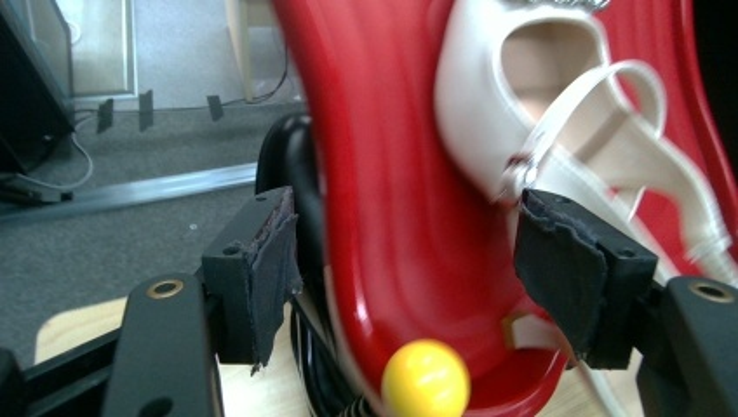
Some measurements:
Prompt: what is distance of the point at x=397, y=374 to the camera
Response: approximately 0.137 metres

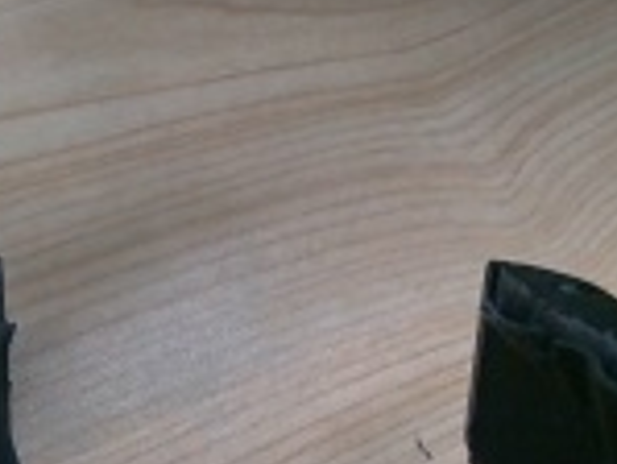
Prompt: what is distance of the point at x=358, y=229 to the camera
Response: approximately 0.151 metres

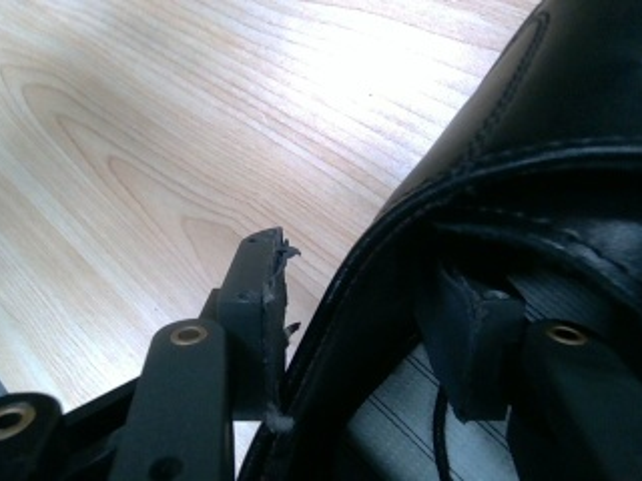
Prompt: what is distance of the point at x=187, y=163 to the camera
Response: approximately 0.199 metres

